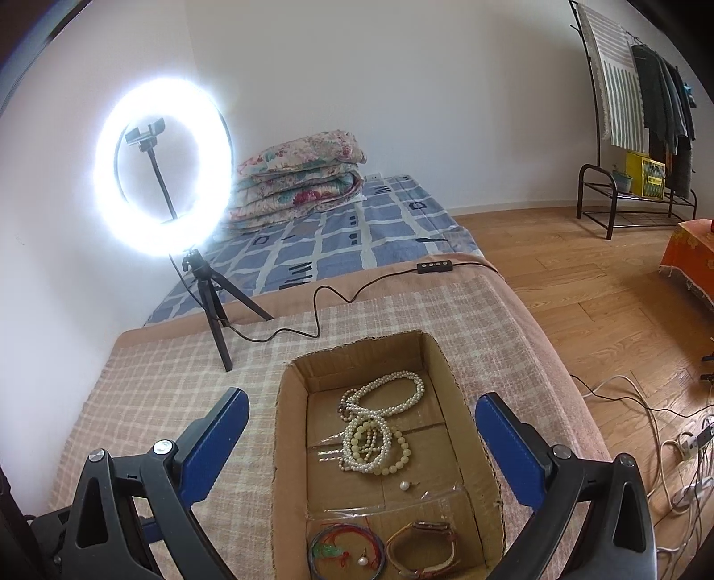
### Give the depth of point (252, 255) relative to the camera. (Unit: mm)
roughly 849 millimetres

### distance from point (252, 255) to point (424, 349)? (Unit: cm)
roughly 72.4 centimetres

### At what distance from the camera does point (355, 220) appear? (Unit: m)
roughly 0.893 metres

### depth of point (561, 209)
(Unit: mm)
roughly 1409 millimetres

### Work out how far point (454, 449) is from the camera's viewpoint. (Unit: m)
roughly 0.241 metres

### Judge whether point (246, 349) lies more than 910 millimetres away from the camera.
no

